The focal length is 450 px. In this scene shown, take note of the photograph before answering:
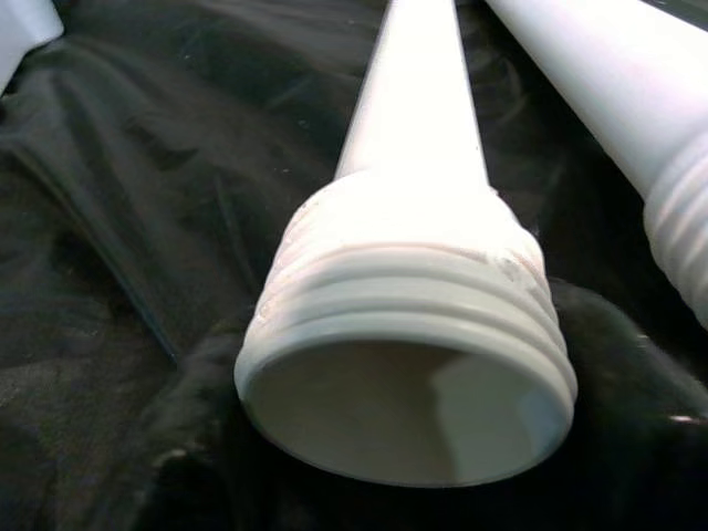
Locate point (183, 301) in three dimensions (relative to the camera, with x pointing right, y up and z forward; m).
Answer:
(-0.042, -0.010, 0.109)

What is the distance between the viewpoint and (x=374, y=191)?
0.218 feet

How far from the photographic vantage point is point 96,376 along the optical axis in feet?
0.32

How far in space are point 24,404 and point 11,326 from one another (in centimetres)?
2.3

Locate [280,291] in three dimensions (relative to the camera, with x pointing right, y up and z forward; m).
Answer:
(-0.010, -0.004, 0.061)

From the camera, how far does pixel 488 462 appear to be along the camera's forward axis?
6.8 centimetres

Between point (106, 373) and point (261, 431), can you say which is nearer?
point (261, 431)

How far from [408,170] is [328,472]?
53 millimetres

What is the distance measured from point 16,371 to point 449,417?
95 millimetres

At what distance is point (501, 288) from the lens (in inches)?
2.11

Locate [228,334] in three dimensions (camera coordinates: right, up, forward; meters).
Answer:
(-0.021, -0.012, 0.074)

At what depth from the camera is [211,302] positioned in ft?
0.36

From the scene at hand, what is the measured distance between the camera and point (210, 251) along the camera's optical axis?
121 mm

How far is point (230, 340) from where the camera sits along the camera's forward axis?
2.85 inches

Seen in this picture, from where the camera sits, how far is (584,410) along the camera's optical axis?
61 mm

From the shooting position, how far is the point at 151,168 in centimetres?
15.3

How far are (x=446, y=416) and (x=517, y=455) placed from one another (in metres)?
0.01

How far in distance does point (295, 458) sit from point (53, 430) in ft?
0.17

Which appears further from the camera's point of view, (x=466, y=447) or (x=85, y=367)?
(x=85, y=367)

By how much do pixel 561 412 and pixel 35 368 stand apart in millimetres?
107
